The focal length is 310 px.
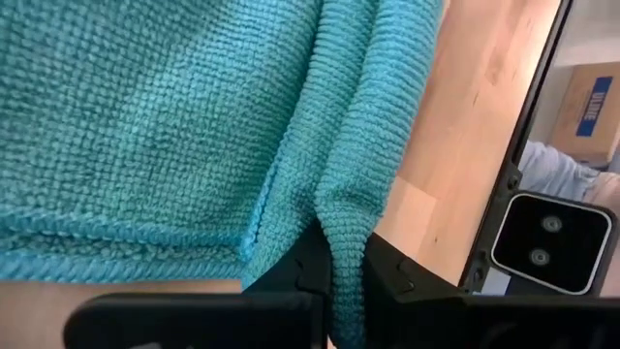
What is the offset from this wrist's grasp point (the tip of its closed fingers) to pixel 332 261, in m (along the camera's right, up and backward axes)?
(-0.005, -0.001, 0.034)

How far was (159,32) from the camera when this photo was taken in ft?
0.264

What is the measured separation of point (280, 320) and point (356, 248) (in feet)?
0.156

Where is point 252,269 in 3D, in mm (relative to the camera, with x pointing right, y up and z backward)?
(-19, -29, -101)

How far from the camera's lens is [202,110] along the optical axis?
0.291 feet

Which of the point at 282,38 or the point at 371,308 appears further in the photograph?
the point at 282,38

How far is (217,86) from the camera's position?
8.9 centimetres

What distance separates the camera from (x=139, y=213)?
8.6 cm

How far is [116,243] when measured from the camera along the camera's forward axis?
0.281 ft

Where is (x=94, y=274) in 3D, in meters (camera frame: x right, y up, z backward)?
(-0.057, -0.026, -0.082)

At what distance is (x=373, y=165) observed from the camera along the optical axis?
0.295 ft

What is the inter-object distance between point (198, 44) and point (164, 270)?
0.066 m

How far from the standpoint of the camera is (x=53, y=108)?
0.240 ft

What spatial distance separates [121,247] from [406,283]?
7.5 cm

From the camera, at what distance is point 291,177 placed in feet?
0.319

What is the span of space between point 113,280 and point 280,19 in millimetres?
88

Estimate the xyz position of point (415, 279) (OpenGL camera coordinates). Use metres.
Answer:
(0.021, -0.021, -0.064)

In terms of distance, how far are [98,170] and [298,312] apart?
0.072 m

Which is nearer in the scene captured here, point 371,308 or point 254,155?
point 371,308

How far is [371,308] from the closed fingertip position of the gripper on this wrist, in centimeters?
4.1

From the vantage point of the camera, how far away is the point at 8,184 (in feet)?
0.232

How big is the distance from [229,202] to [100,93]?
45mm
